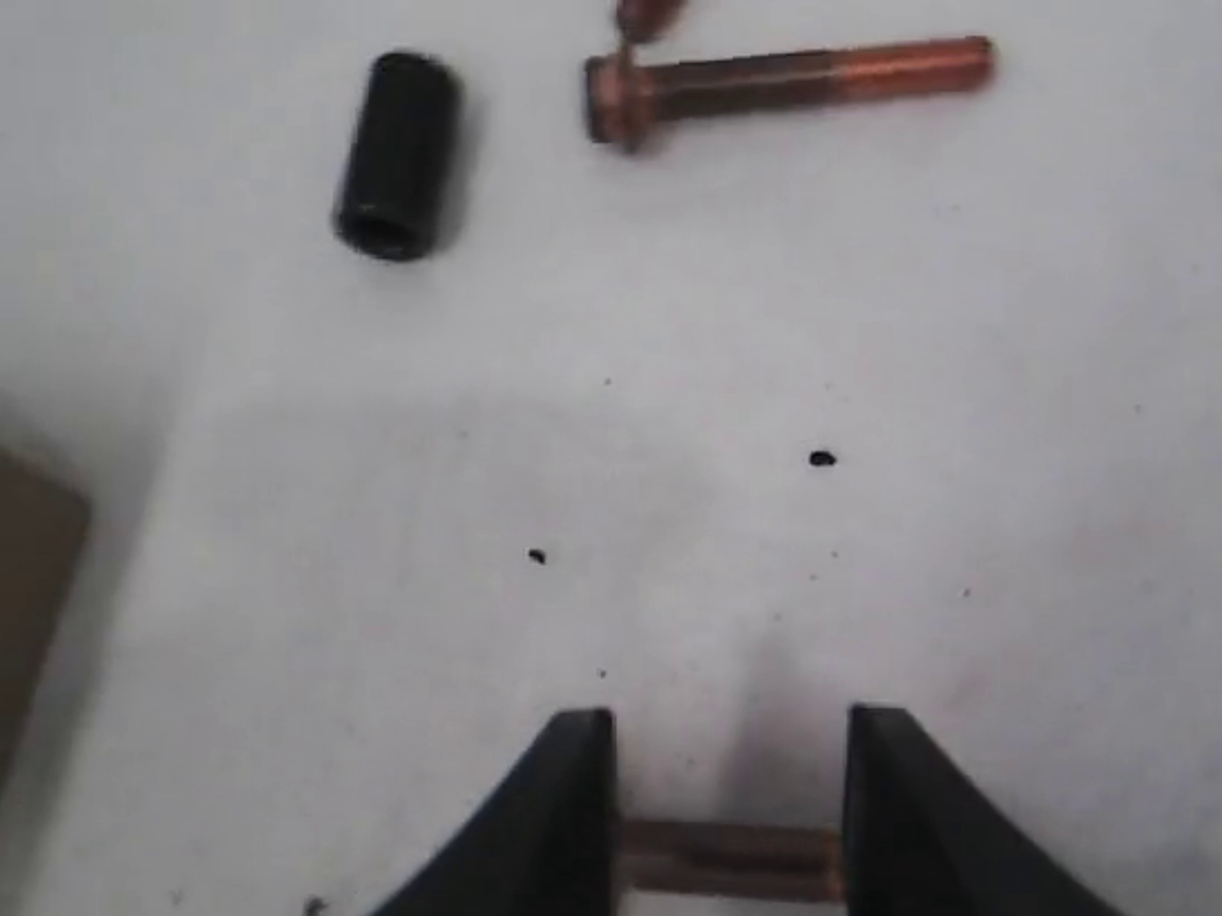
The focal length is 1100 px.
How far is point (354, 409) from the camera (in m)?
0.212
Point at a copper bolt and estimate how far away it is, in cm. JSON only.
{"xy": [729, 854], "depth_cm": 16.6}
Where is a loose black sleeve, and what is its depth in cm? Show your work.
Position in the image: (398, 150)
Edge pixels: (380, 257), (424, 56)
Apparent span = √((424 − 380)² + (257 − 56)²) = 206 px
Real span ≈ 4.2 cm
Distance = focal length × real span / apparent span = 1100 × 4.2 / 206 = 22.4 cm
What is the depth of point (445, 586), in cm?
19.7
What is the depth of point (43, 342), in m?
0.228
